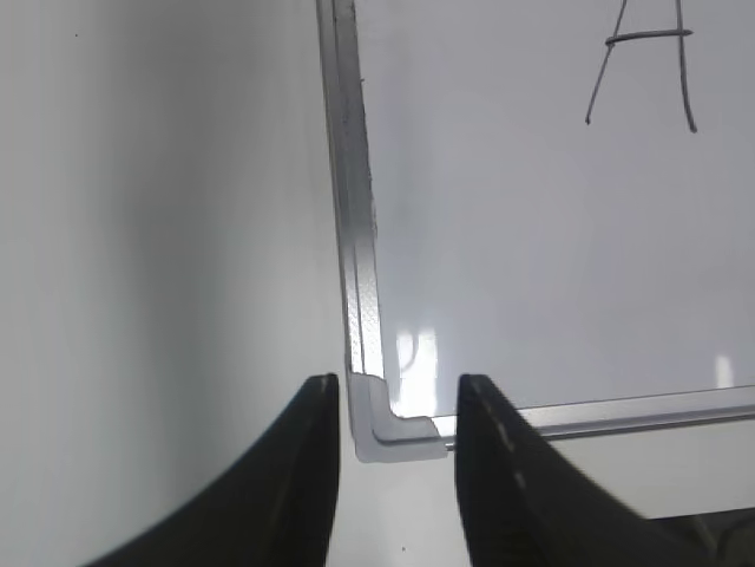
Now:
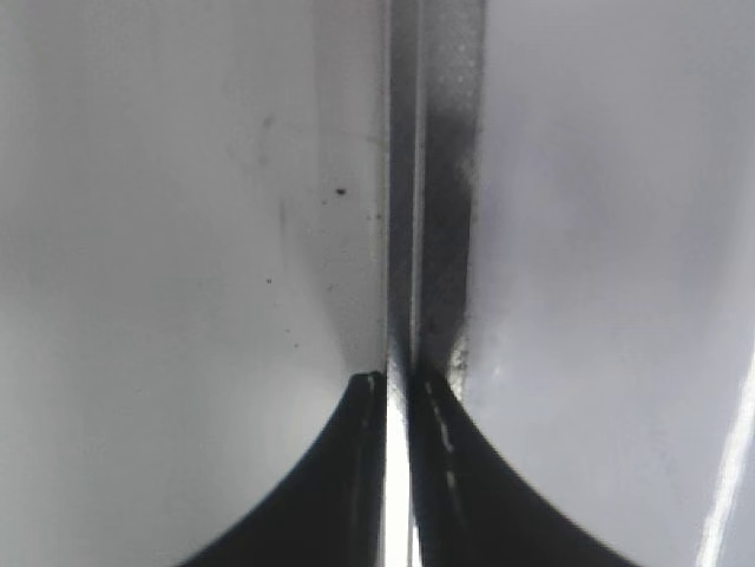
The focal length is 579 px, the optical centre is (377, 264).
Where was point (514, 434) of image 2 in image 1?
[384, 57]
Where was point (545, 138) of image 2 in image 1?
out of view
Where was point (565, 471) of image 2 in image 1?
[409, 77]
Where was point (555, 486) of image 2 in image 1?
[406, 85]
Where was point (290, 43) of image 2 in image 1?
out of view
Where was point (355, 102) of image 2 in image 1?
out of view
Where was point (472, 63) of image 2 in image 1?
out of view
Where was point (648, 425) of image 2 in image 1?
[439, 51]
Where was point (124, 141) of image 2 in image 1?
out of view
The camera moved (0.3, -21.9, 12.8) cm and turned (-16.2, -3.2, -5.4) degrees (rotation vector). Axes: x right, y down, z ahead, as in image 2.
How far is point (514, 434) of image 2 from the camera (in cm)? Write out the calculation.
In image 1: (384, 57)
Lens distortion: small
Corrected for the turn = (384, 57) rotated by (16.2, 3.2, 5.4) degrees = (452, -152)
Shift in y = -152 - 434 = -586 px
Pixels from centre = -152 - 264 = -416 px
Depth = (focal length × move down - pixels from centre × move ahead) / shift = (579 × (-21.9) - (-416) × 12.8) / (-586) = (-12680.1 - (-5324.8)) / (-586) = -7355.3 / (-586) = 12.6 cm
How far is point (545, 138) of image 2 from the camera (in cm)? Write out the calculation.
In image 1: out of view, so can't triangulate
Depth by eye ≈ 10.5 cm
